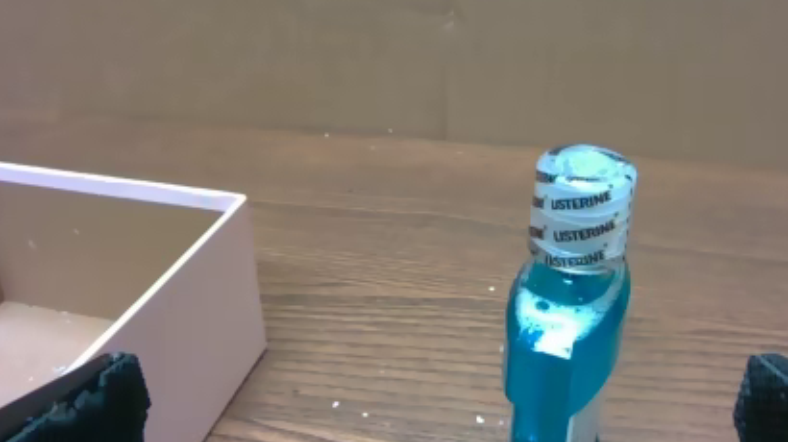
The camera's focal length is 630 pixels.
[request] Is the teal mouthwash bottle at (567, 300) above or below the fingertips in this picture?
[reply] above
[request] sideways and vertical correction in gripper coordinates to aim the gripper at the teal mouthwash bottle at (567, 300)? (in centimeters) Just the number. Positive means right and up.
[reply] [4.1, -4.8]
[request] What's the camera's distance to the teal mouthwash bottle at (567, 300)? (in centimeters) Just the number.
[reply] 19.2
